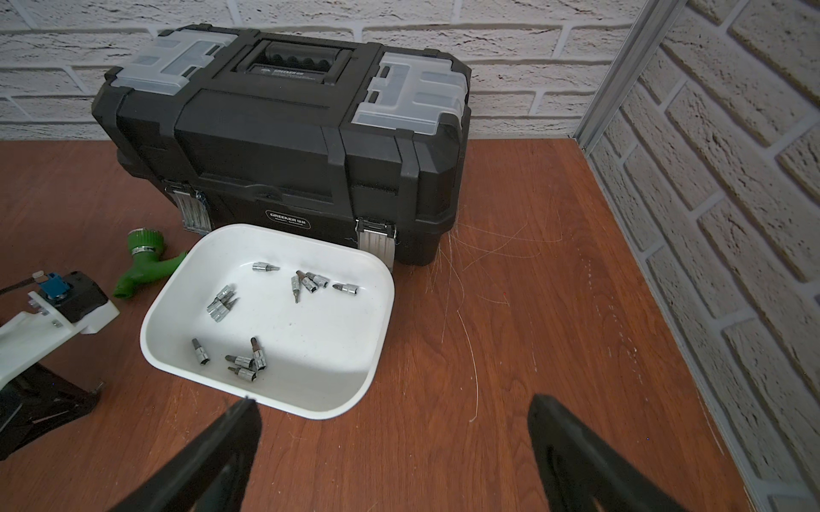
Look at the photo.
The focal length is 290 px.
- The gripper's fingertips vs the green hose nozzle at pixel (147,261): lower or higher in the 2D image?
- In the 2D image, the gripper's fingertips appear lower than the green hose nozzle at pixel (147,261).
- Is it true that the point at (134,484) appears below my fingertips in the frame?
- Yes.
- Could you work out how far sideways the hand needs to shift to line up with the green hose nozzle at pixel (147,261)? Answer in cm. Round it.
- For the green hose nozzle at pixel (147,261): 33 cm to the left.
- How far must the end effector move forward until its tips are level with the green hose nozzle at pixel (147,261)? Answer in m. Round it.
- About 0.26 m along the axis.
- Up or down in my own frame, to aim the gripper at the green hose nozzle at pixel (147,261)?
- In gripper coordinates, pointing straight at the green hose nozzle at pixel (147,261) requires the gripper to move down.
